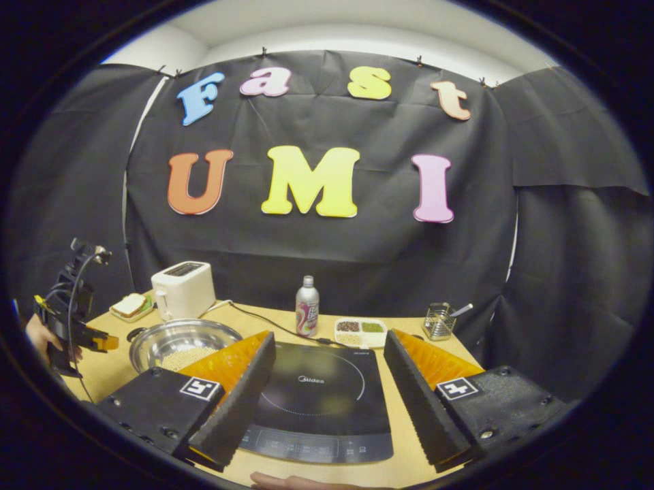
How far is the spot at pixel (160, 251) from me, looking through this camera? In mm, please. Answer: approx. 796 mm
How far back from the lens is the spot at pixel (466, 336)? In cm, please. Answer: approx. 81.1 cm
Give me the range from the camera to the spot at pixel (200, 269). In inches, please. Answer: approx. 25.1 in
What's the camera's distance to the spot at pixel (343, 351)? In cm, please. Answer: approx. 45.4 cm
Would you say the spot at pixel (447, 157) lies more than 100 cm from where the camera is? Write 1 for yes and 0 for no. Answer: 0
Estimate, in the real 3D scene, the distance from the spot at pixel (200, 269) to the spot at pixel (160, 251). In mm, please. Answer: approx. 393 mm
